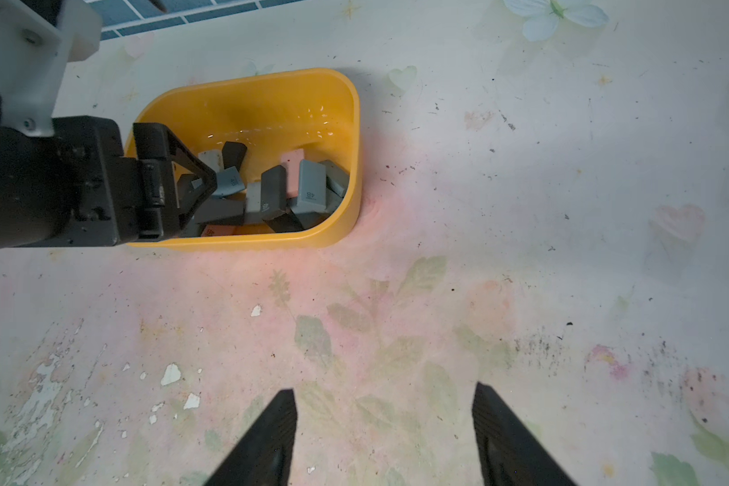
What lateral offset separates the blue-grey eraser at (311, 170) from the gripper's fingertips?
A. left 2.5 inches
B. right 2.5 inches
A.
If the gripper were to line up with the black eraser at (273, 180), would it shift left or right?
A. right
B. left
B.
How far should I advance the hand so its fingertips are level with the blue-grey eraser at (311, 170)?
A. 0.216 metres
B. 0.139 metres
A.
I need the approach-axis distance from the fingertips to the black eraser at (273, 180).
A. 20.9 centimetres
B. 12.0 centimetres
A.
